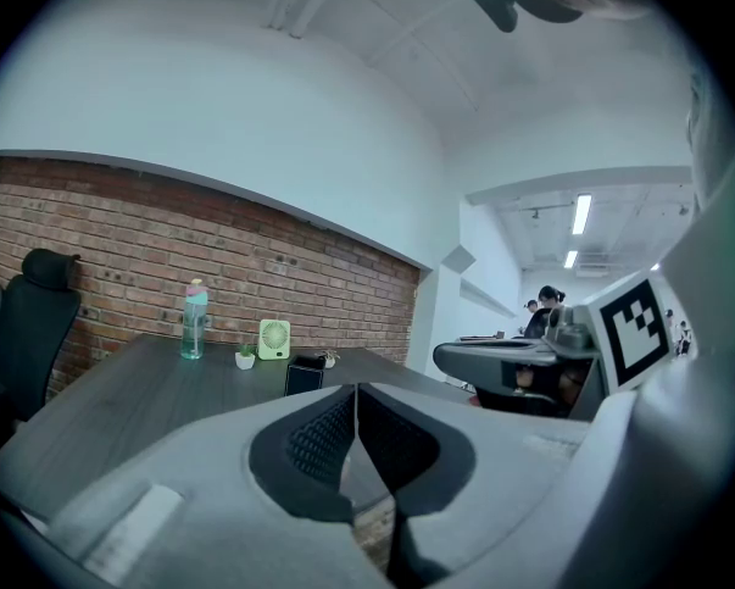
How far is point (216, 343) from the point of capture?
67.2cm

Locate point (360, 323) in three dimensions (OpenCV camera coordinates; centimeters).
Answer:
(-4.8, 19.2, 119.5)

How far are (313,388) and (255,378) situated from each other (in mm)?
246

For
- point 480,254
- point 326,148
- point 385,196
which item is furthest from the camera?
point 480,254

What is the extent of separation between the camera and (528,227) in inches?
121.41

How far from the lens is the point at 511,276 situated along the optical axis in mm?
3667

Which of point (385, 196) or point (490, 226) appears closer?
point (385, 196)

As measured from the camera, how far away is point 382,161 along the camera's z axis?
1082mm

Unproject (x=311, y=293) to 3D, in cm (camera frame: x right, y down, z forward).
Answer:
(-30.6, -0.7, 97.7)

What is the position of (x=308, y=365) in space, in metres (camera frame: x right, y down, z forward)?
(-0.159, 0.194, 0.471)

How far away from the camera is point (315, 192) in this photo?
815 millimetres

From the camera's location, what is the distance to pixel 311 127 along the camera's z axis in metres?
0.763

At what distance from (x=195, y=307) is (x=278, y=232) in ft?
1.735

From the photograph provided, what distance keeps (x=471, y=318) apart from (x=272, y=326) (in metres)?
2.559

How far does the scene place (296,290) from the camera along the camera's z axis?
3.034ft

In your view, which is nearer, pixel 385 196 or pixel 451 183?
pixel 385 196

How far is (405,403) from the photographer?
8.7 cm

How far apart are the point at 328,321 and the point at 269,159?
891 mm

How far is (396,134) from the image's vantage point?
3.860 feet

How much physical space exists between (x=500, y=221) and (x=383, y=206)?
336.8 centimetres

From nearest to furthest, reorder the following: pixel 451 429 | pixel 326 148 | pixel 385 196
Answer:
pixel 451 429 < pixel 326 148 < pixel 385 196

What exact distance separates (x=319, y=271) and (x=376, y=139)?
0.991 m

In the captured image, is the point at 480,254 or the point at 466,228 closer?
the point at 466,228
